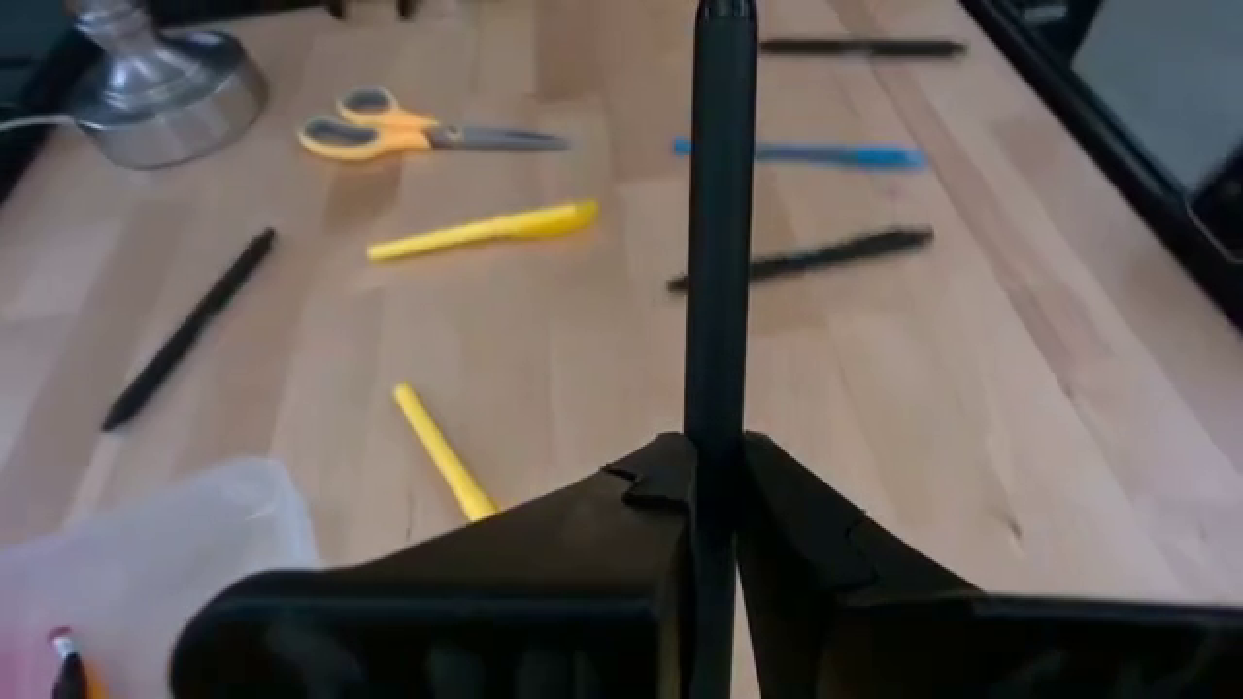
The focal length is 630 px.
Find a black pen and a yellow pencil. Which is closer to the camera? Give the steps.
Black pen: pixel (148, 379), depth ≈ 33.3 cm
Yellow pencil: pixel (472, 498), depth ≈ 27.6 cm
Compare the depths: 27.6 < 33.3
Closer: yellow pencil
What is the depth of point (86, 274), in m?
0.392
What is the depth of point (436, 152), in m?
0.432
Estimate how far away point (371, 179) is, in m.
0.421
